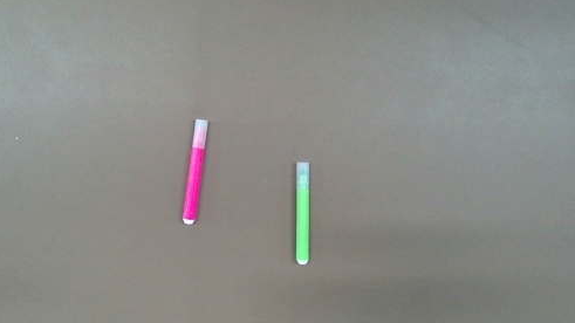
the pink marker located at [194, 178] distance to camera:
576 millimeters
